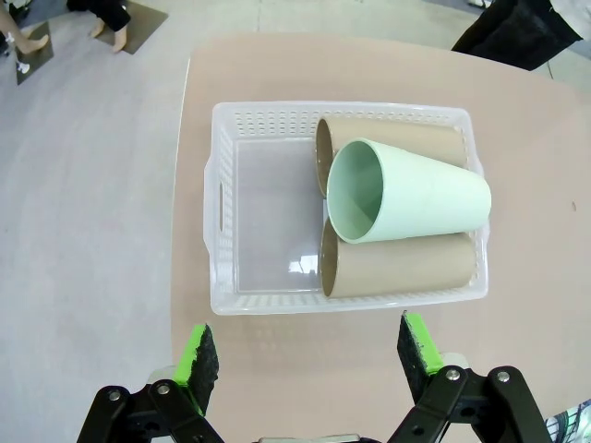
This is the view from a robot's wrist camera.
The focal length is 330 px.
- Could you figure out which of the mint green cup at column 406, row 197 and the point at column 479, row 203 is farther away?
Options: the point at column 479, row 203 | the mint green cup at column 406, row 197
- the point at column 479, row 203
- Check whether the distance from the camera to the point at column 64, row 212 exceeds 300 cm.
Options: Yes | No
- No
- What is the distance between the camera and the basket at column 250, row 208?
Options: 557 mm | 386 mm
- 386 mm
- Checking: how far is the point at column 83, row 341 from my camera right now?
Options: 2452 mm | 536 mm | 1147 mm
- 1147 mm
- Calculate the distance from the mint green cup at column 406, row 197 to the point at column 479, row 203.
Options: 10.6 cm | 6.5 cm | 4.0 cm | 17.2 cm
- 10.6 cm
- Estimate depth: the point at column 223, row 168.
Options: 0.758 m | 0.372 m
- 0.372 m
